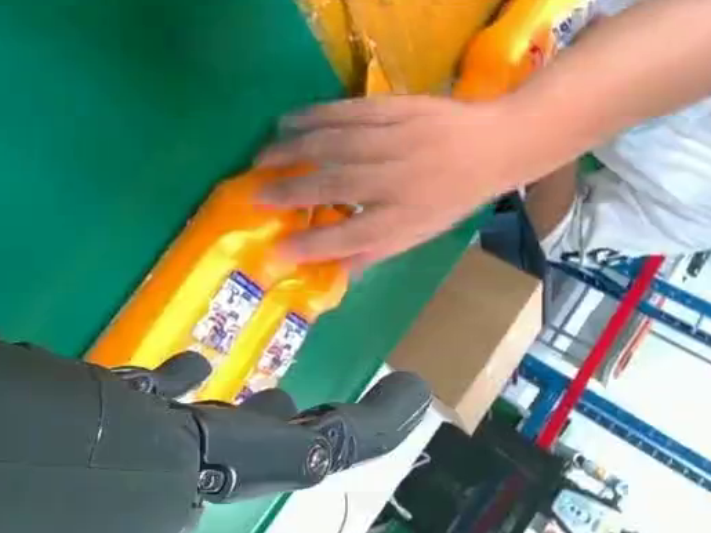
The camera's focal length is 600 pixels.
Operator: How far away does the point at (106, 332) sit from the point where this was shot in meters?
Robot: 0.386
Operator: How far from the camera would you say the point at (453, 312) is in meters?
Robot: 0.880
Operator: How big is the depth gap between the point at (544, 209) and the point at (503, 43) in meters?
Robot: 0.353
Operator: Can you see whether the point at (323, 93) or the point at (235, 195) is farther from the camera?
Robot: point at (323, 93)
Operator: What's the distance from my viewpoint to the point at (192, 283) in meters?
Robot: 0.376
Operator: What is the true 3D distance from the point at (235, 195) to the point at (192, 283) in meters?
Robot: 0.065
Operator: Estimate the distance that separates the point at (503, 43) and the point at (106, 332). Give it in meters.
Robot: 0.432
